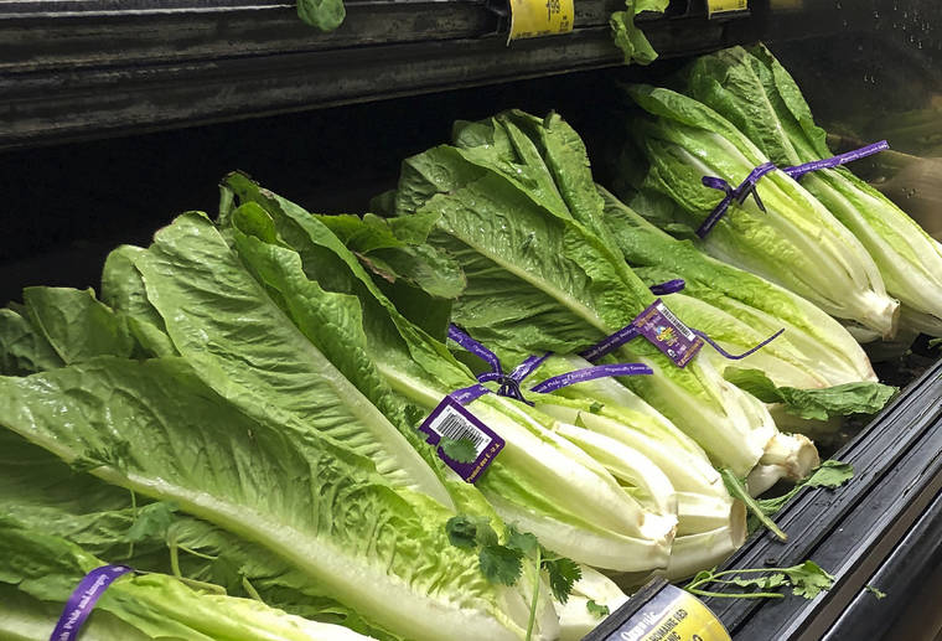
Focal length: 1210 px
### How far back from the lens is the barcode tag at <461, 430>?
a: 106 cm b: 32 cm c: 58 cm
c

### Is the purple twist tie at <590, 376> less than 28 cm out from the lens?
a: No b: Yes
a

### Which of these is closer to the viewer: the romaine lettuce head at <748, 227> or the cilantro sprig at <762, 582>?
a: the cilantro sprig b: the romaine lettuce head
a

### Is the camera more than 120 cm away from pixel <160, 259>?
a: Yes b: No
b

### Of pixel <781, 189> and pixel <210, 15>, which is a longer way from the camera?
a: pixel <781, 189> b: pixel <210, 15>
a

